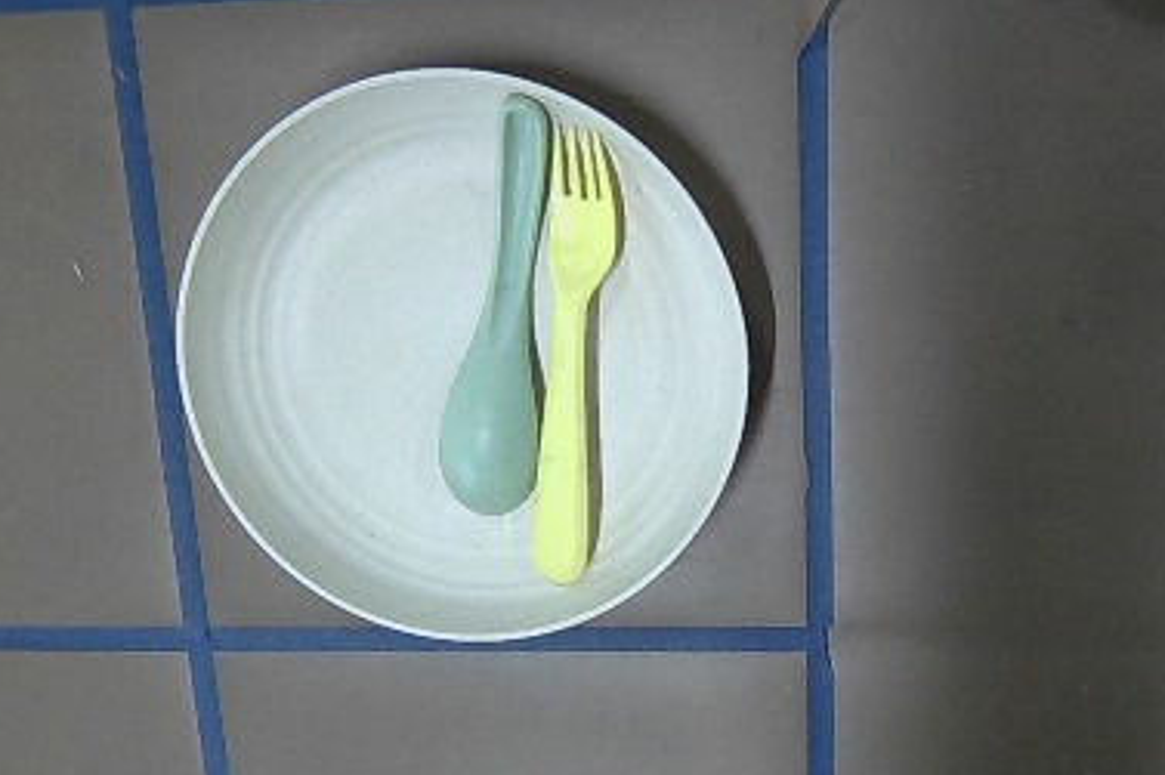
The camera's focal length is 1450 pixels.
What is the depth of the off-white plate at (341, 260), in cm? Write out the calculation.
True size ~ 20.4 cm
Opposite edges: (461, 69), (461, 637)
Size in the image = 637 - 69 = 568 px
Depth = focal length * true size / size in the image = 1450 * 20.4 / 568 = 52.1 cm
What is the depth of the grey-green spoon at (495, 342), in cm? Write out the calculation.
True size ~ 14.8 cm
Opposite edges: (483, 510), (513, 98)
Size in the image = sqrt((513 - 483)**2 + (510 - 98)**2) = 413 px
Depth = focal length * true size / size in the image = 1450 * 14.8 / 413 = 52.0 cm
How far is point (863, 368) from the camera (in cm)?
51.2
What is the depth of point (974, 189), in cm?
49.2
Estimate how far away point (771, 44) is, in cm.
48.5
